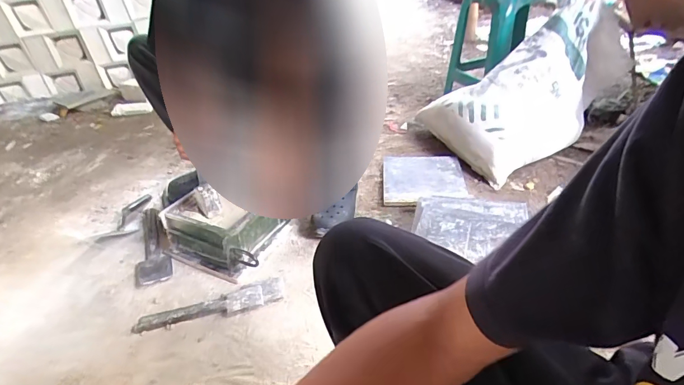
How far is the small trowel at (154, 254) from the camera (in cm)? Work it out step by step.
Edges: (153, 208), (153, 283)
True size ≈ 20.9 cm
Size in pixels = 283 − 208 = 75 px
Focal length ≈ 390 px
Distance = focal length × true size ÷ size in pixels = 390 × 20.9 ÷ 75 = 108.7 cm
